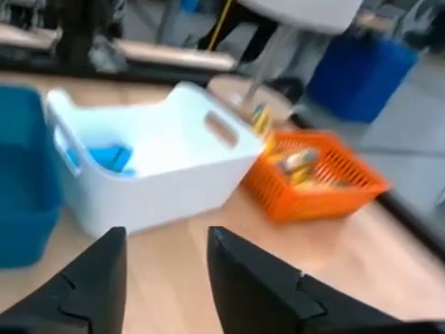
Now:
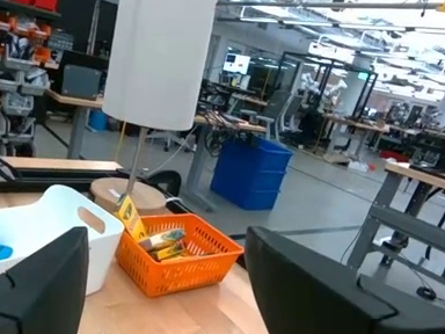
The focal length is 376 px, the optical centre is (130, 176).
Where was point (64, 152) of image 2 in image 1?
[152, 34]
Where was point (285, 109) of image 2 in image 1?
[422, 0]
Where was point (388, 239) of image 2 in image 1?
out of view
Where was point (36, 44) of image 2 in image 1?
out of view
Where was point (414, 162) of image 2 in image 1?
out of view
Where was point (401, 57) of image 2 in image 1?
out of view
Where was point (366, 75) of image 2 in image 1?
out of view
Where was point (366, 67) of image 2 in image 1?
out of view
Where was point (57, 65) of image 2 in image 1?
out of view
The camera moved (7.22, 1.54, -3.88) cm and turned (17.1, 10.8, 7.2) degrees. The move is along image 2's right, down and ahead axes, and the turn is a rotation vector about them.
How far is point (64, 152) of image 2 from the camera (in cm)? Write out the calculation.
In image 1: (152, 34)
Lens distortion: small
Corrected for the turn = (152, 34) rotated by (-17.1, -10.8, -7.2) degrees = (71, 154)
Disparity in x = 71 - 64 = 7 px, too small to triangulate
Estimated depth ≈ 334.3 cm
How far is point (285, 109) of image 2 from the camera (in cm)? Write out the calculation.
In image 1: (422, 0)
Lens distortion: small
Corrected for the turn = (422, 0) rotated by (-17.1, -10.8, -7.2) degrees = (290, 110)
Disparity in x = 290 - 285 = 5 px, too small to triangulate
Estimated depth ≈ 525.8 cm
